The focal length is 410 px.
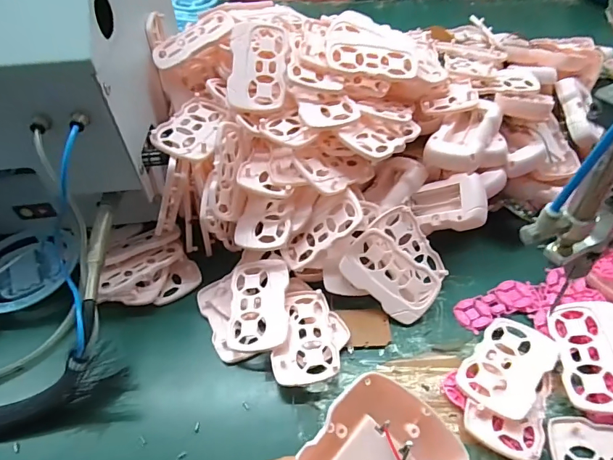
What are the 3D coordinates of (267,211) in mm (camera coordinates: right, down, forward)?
(-38, -18, 393)

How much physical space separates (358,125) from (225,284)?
0.20 metres

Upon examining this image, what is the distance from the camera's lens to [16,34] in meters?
0.34

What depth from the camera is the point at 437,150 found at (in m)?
0.39

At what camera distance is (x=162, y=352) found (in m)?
0.37

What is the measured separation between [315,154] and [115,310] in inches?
9.50

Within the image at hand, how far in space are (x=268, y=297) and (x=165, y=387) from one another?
114 millimetres

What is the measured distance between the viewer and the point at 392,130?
15.40 inches

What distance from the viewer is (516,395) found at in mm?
312

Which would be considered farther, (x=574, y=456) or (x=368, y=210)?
(x=368, y=210)

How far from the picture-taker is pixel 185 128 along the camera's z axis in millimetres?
378

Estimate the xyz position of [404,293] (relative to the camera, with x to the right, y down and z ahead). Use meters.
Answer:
(0.090, 0.058, 0.377)

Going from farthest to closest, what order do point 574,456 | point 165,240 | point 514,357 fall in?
point 165,240
point 514,357
point 574,456

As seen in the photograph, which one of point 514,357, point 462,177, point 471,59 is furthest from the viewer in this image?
point 471,59

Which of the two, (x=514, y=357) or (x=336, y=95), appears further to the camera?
(x=336, y=95)

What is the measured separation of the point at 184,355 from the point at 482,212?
0.976 feet

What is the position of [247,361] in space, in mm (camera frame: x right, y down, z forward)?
(-52, 116, 362)

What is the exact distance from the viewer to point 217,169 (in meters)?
0.36

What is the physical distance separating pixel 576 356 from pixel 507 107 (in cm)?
23.6

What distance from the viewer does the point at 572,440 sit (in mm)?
301

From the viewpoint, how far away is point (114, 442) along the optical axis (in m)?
0.32

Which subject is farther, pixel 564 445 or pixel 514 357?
pixel 514 357

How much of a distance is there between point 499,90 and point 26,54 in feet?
1.49
